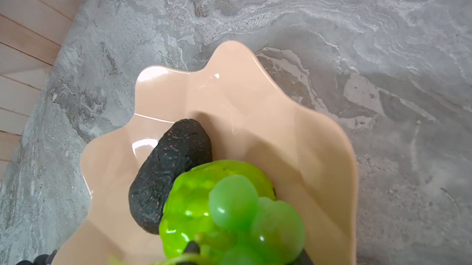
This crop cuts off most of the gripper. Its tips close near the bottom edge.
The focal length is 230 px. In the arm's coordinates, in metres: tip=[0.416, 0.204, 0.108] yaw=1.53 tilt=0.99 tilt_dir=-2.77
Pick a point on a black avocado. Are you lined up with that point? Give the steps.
Black avocado: at (182, 151)
Where the gripper would land if lowered straight down: (237, 252)
Offset right in the picture ~ -0.073 m
Offset up in the picture ~ 0.060 m
Picture right, in the arm's axes = (cos(yaw), sin(yaw)) = (cos(1.53), sin(1.53)) = (0.041, 0.999)
Picture up, in the arm's axes = (-sin(yaw), cos(yaw)) = (-0.999, 0.041)
Move = offset right * picture right + offset up * picture up = -0.073 * (0.041, 0.999) + 0.060 * (-0.999, 0.041) = (-0.063, -0.070) m
Target = tip + move = (0.416, 0.204) + (-0.063, -0.070) = (0.353, 0.134) m
Length of the move = sqrt((-0.063)**2 + (-0.070)**2) = 0.094 m
Lined up (within 0.02 m)? 0.094 >= 0.02, so no
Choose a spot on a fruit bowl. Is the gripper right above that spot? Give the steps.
Fruit bowl: at (261, 129)
Where the gripper would land if lowered straight down: (237, 252)
Offset right in the picture ~ -0.012 m, ignoring height (the point only appears right of the landing spot because of the viewpoint)
Offset up in the picture ~ 0.069 m
Picture right, in the arm's axes = (cos(yaw), sin(yaw)) = (cos(1.53), sin(1.53)) = (0.041, 0.999)
Picture up, in the arm's axes = (-sin(yaw), cos(yaw)) = (-0.999, 0.041)
Move = offset right * picture right + offset up * picture up = -0.012 * (0.041, 0.999) + 0.069 * (-0.999, 0.041) = (-0.069, -0.009) m
Target = tip + move = (0.416, 0.204) + (-0.069, -0.009) = (0.347, 0.195) m
Length of the move = sqrt((-0.069)**2 + (-0.009)**2) = 0.070 m
Lined up (within 0.02 m)? 0.070 >= 0.02, so no
